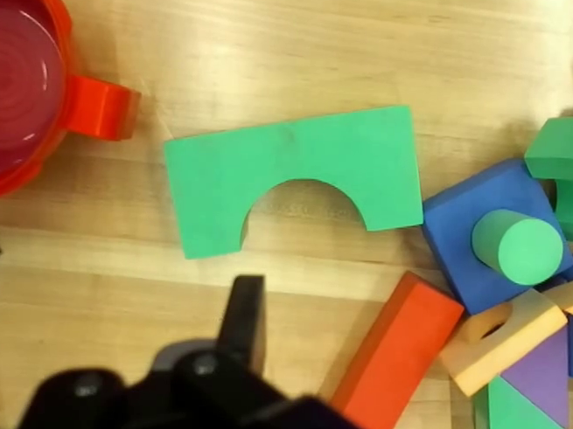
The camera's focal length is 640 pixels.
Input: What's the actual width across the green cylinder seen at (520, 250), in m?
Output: approx. 0.036 metres
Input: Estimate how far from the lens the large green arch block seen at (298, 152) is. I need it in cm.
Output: approx. 39.1 centimetres
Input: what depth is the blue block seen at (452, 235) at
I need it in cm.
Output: approx. 40.5 centimetres
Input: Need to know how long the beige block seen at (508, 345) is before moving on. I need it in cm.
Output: approx. 7.7 centimetres
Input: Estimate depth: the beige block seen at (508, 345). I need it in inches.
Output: approx. 15.0 inches
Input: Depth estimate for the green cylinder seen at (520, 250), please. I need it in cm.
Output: approx. 35.9 centimetres
